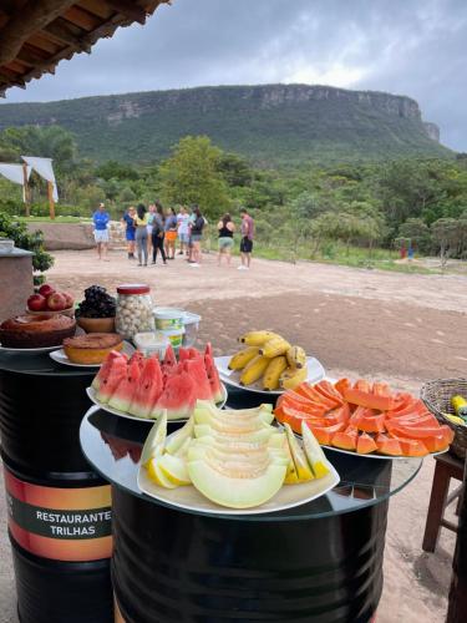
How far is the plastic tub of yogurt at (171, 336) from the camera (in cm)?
203.9
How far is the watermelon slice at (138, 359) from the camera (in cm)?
167.0
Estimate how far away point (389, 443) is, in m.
1.336
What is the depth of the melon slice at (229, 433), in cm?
130.3
